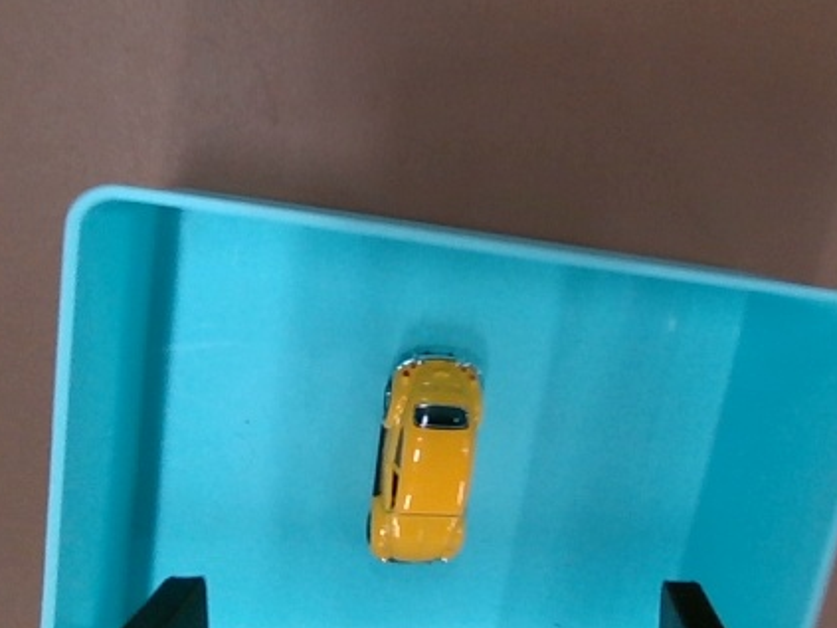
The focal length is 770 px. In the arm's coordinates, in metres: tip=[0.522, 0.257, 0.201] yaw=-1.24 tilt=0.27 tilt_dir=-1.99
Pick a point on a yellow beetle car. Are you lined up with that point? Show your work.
Yellow beetle car: pixel (432, 407)
Spot straight below the gripper: (374, 323)
Gap right in the image ≈ 0.022 m
Gap up in the image ≈ -0.032 m
Image right, in the arm's axes = (cos(yaw), sin(yaw)) = (cos(-1.24), sin(-1.24)) = (0.325, -0.946)
Image up, in the arm's axes = (-sin(yaw), cos(yaw)) = (0.946, 0.325)
Move = gap right × image right + gap up × image up = 0.022 × (0.325, -0.946) + (-0.032) × (0.946, 0.325) = (-0.023, -0.031) m
New position = tip + move = (0.522, 0.257) + (-0.023, -0.031) = (0.499, 0.226) m
Distance to move = √((-0.023)² + (-0.031)²) = 0.039 m
Lined up (within 0.02 m)? 0.039 ≥ 0.02, so no
